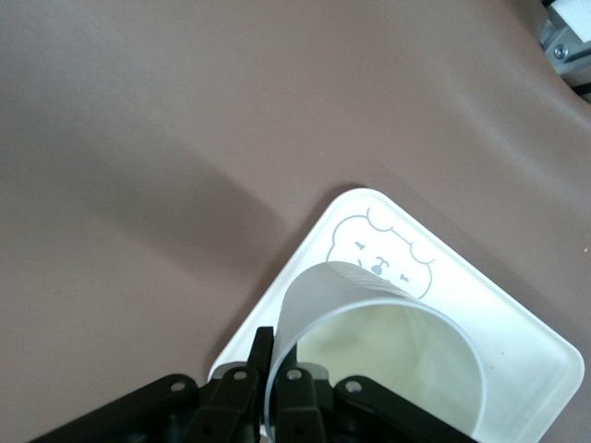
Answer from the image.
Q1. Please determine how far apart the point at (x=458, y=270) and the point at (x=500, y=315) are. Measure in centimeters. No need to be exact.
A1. 6

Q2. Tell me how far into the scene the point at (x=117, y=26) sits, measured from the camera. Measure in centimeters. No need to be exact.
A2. 26

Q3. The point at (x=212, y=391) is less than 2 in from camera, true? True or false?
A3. false

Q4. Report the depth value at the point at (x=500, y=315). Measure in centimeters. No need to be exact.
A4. 33

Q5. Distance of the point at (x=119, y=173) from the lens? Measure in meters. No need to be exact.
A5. 0.27

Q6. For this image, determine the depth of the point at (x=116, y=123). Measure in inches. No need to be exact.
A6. 10

